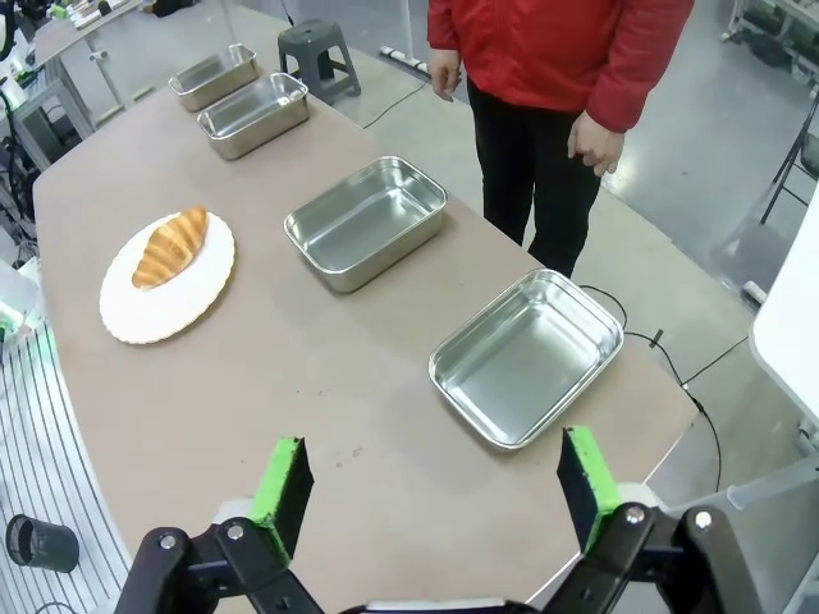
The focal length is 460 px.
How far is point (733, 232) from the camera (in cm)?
165.3
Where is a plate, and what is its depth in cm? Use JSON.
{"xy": [141, 316], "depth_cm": 55.3}
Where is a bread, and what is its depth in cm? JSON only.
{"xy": [174, 243], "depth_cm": 56.7}
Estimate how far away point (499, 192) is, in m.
1.238
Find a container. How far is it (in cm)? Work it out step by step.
Pixel: (509, 371)
Opposite edges: (481, 310), (572, 401)
Apparent size = √((572 − 481)² + (401 − 310)²) = 129 px
True size ≈ 13.6 cm
Distance from the camera = focal length × true size ÷ apparent size = 460 × 13.6 ÷ 129 = 48.5 cm
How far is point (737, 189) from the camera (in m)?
1.780
